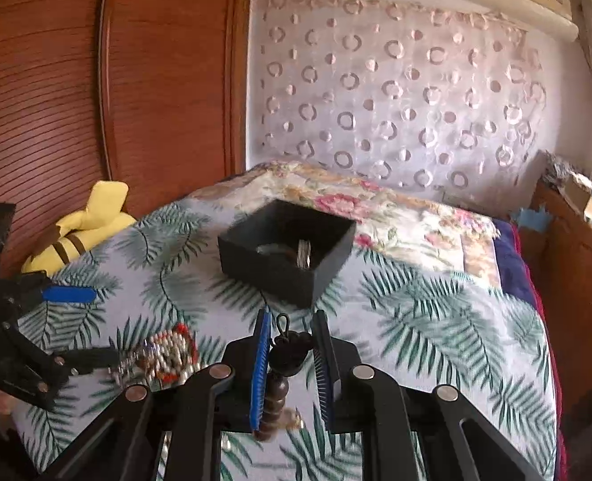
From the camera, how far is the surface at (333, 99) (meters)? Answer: The depth of the surface at (333, 99) is 1.933m.
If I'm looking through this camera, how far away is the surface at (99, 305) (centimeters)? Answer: From the viewpoint of this photo, the surface at (99, 305) is 27.1cm away.
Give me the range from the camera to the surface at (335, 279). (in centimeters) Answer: The z-distance from the camera to the surface at (335, 279) is 34.0cm.
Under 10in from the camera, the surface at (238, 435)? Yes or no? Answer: yes
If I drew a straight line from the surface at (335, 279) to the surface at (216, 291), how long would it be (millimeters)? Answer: As the crow flies, the surface at (335, 279) to the surface at (216, 291) is 146mm.
